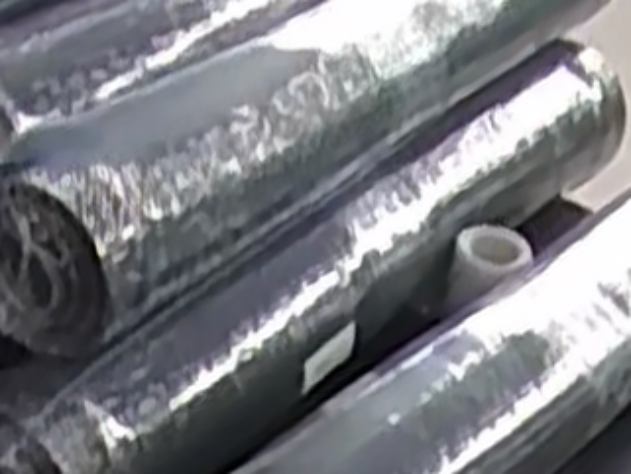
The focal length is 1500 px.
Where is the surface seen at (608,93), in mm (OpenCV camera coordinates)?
(190, -93, 1002)

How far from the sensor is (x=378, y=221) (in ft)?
2.835

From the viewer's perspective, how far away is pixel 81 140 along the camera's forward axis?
69.8 centimetres

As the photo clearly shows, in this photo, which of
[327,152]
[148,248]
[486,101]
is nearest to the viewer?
[148,248]

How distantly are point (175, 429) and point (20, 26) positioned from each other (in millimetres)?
238

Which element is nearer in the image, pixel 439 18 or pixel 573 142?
pixel 439 18

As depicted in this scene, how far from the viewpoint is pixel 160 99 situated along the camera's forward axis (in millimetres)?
719

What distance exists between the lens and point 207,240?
0.735 m

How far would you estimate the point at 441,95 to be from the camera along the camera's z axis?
872 mm

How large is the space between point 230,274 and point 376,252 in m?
0.119

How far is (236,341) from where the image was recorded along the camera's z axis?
2.550 ft

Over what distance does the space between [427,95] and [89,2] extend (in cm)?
19.6

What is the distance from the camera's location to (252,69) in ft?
2.528

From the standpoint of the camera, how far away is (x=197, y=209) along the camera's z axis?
720 millimetres

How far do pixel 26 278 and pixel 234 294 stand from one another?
0.124 m

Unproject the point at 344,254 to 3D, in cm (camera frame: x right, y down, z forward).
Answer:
(1.6, 1.0, 84.2)

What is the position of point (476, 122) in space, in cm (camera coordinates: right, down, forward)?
(9.7, -6.9, 92.4)

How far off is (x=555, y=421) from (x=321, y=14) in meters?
0.253

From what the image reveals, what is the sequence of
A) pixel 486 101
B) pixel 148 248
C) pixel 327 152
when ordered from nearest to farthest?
pixel 148 248
pixel 327 152
pixel 486 101

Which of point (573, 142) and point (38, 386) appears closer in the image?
point (38, 386)

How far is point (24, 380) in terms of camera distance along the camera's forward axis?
0.721m

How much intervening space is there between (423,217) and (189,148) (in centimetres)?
22.5
